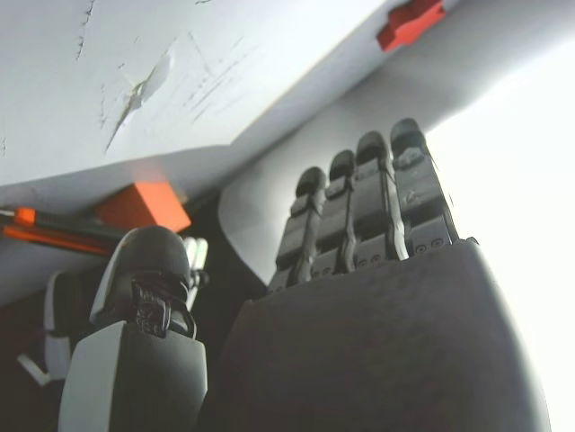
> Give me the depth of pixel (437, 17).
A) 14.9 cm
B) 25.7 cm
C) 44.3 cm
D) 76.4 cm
B) 25.7 cm
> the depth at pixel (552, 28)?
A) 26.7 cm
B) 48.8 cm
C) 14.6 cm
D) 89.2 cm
A) 26.7 cm
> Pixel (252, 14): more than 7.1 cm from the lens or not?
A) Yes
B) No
A) Yes
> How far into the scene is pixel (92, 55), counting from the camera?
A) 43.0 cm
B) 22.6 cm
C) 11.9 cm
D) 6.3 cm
C) 11.9 cm
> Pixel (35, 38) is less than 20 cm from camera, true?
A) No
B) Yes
B) Yes
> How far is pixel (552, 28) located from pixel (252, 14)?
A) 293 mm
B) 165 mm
A) 293 mm
